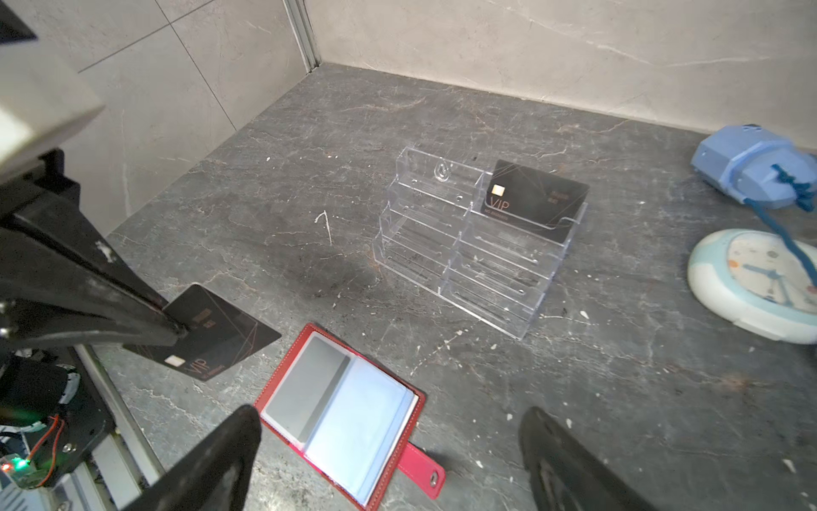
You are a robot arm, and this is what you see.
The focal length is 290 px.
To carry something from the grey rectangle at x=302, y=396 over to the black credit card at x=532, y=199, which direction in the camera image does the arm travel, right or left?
Right.

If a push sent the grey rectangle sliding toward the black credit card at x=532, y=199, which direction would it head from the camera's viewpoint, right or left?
Right.

